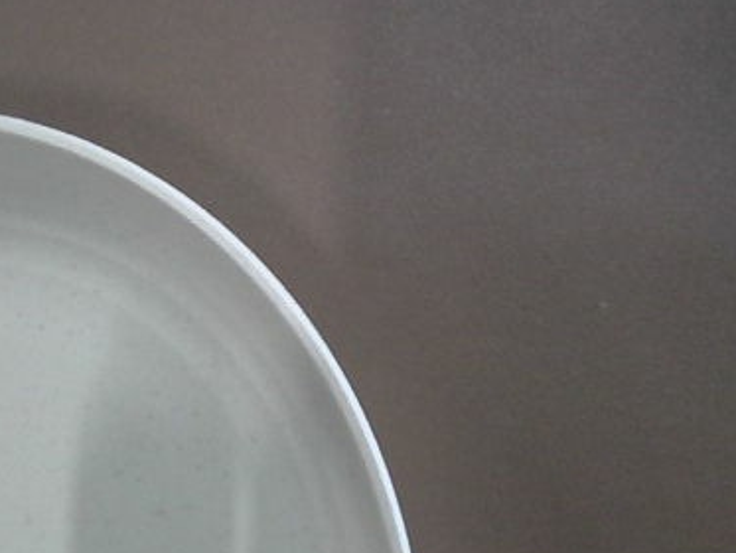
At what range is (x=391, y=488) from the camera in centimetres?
16.8

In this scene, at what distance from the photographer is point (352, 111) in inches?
7.37

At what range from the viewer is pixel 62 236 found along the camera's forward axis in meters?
0.183

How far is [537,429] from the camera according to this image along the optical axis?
17.8cm

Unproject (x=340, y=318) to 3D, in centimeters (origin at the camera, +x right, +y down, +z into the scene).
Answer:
(-0.6, 0.9, 18.5)

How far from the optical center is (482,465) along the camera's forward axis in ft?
0.587

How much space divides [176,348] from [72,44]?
0.235 feet

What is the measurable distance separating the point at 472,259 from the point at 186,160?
6.3 centimetres

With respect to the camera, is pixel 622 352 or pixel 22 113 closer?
pixel 622 352

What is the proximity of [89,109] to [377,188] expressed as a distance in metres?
0.066

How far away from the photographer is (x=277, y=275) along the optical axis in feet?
0.613

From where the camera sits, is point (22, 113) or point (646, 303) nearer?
point (646, 303)

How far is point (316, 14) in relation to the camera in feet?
0.622

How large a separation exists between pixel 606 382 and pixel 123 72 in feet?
0.390

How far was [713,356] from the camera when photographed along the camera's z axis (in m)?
0.174

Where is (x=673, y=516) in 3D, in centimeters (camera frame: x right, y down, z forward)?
(5.7, 4.5, 17.3)

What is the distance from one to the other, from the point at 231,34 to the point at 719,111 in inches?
3.91

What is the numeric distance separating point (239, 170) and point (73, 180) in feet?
0.111

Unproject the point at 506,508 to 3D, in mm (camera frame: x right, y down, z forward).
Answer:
(26, 45, 178)

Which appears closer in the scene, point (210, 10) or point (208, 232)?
point (208, 232)

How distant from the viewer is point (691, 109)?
178mm
